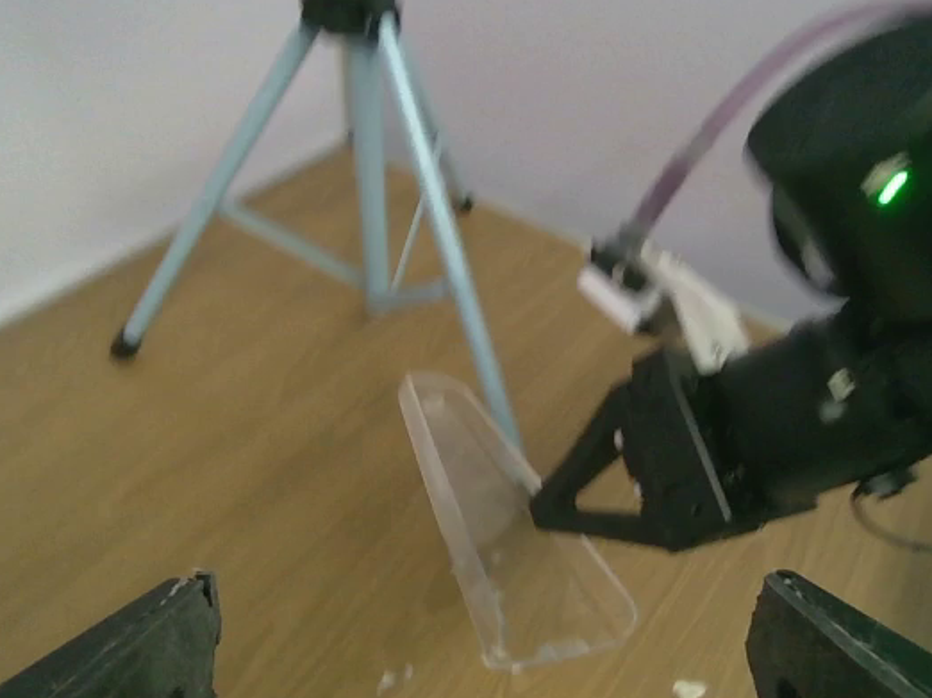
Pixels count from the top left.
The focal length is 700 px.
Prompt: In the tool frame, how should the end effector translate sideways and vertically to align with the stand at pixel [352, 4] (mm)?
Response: left: 68 and up: 88

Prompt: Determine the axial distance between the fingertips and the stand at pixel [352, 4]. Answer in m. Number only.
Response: 0.360

